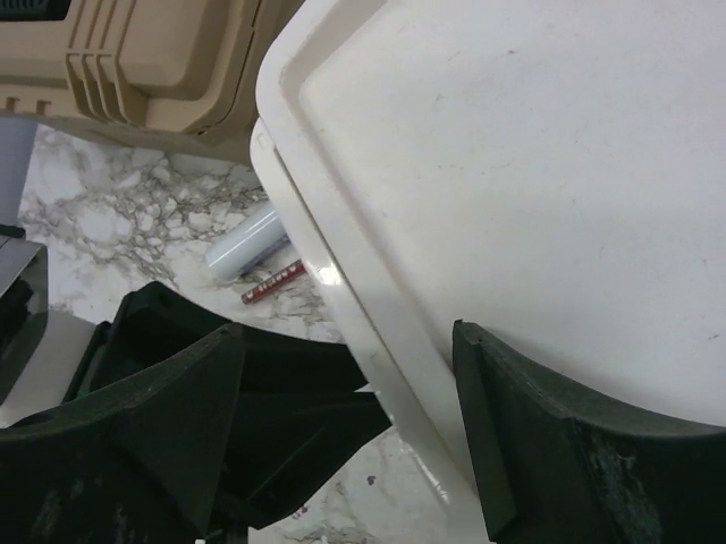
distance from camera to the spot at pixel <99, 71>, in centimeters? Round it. 30
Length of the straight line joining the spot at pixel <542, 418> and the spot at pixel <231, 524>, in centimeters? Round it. 16
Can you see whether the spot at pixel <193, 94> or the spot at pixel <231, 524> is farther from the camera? spot at pixel <193, 94>
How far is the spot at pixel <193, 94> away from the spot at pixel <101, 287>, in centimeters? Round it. 41
